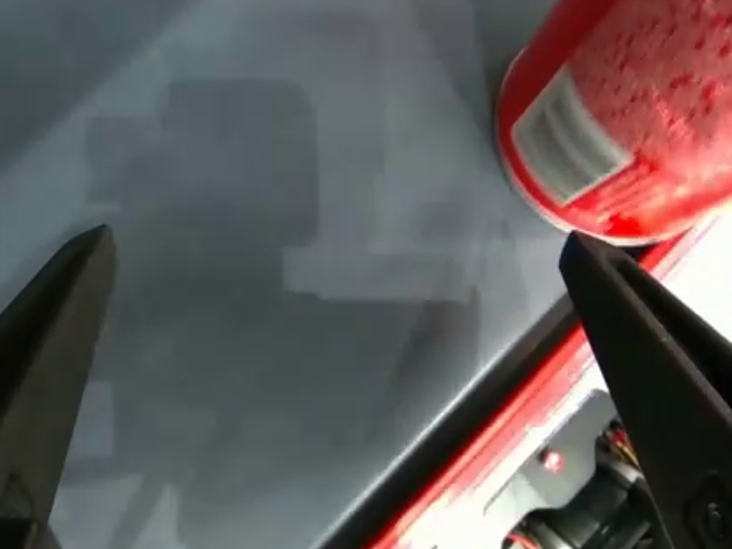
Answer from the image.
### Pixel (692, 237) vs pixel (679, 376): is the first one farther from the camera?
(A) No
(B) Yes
B

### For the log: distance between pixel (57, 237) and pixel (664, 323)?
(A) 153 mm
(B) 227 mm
A

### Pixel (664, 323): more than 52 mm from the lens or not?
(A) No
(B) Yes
B

